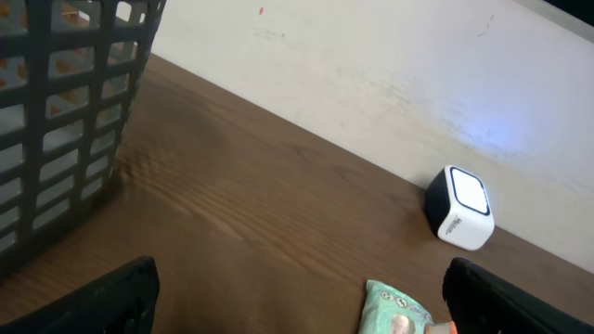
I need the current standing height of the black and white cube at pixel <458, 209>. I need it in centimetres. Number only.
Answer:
8.4
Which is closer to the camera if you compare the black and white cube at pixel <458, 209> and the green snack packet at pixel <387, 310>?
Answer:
green snack packet
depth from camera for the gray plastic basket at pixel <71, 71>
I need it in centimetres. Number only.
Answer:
14.6
